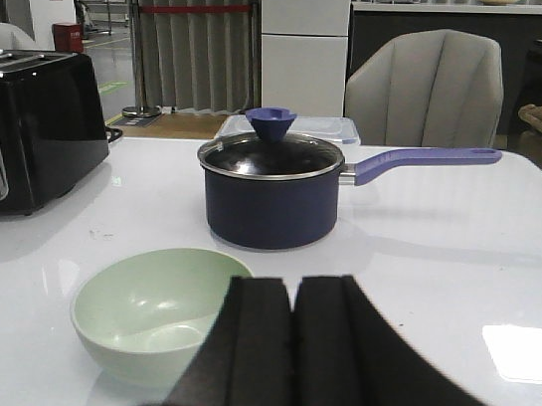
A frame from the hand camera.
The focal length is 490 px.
From this vantage point, how far off is the point at x=482, y=231? Give it in centimetres. Number only. -> 60.0
Compute the depth of the point at x=439, y=280 in camera coordinates. Give it in centimetres. Number only. -> 49.9
What distance is the point at x=272, y=256 from the camera at? Give it in centimetres. Number only. -> 54.1
Check whether the point at x=109, y=230 lies at a greater depth than the point at x=374, y=349. -> Yep
So which is further, the point at x=355, y=364 or the point at x=442, y=55? -> point at x=442, y=55
How far is the point at x=482, y=231 located from the point at x=109, y=230? Give it in centimetres. Number only. -> 45.2
